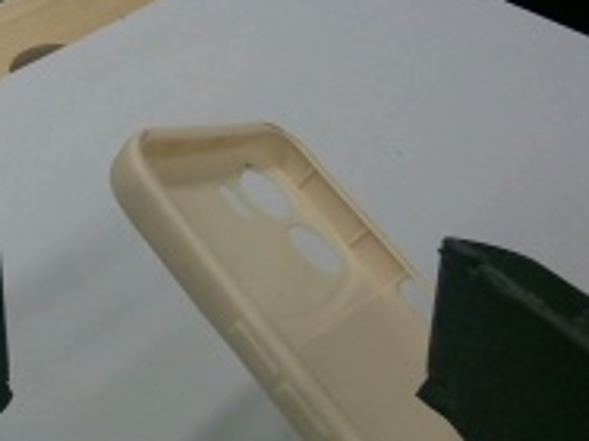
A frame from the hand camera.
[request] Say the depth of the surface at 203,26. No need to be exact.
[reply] About 0.42 m
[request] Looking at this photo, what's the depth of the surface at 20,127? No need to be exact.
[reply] About 0.34 m
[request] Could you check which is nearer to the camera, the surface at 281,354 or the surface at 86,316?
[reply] The surface at 281,354
